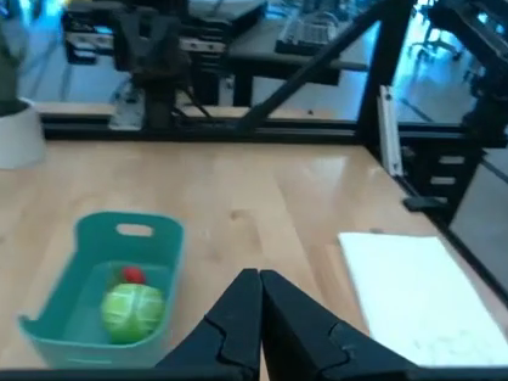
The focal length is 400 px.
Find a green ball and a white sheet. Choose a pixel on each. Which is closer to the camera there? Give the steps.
Green ball: pixel (133, 303), depth ~ 30.8 cm
White sheet: pixel (430, 321), depth ~ 35.4 cm
Compare the depths: 30.8 < 35.4
Closer to the camera: green ball
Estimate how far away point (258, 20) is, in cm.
121.9
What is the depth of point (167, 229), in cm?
37.9
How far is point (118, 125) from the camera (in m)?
0.65
